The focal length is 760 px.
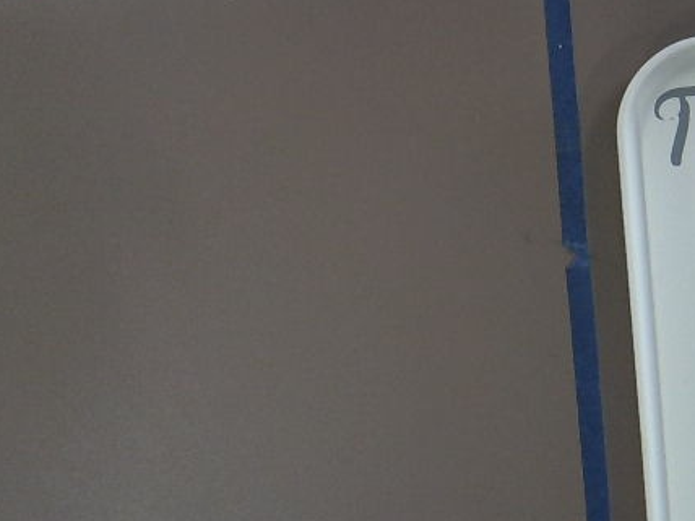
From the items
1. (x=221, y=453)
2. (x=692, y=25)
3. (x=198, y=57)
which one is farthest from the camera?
(x=221, y=453)

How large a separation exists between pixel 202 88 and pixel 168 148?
0.095ft

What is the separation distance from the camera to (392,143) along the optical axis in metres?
0.306

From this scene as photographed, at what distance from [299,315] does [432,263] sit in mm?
60

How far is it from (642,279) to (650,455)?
7.1 centimetres

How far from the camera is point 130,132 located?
12.68 inches

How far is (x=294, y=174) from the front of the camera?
0.314 meters

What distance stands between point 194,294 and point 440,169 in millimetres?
117

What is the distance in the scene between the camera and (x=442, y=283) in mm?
310

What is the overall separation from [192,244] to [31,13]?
0.385 ft

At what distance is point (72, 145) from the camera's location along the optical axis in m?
0.327

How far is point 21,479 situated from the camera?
1.148 feet

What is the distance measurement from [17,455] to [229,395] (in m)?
0.101

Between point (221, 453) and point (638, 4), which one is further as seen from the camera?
point (221, 453)

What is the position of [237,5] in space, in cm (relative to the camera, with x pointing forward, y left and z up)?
(30.8, 4.5, 10.4)

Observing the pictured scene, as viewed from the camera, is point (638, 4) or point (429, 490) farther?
point (429, 490)

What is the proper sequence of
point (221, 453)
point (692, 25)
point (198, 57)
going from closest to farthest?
point (692, 25), point (198, 57), point (221, 453)

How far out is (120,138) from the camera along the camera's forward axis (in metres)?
0.323

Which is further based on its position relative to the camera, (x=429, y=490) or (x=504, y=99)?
(x=429, y=490)

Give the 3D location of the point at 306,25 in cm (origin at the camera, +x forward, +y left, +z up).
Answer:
(30.5, 1.7, 9.6)

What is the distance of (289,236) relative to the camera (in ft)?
1.042

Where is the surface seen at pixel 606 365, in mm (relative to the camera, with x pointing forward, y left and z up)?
(304, -106, -43)

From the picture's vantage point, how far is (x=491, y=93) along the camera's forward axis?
297 millimetres
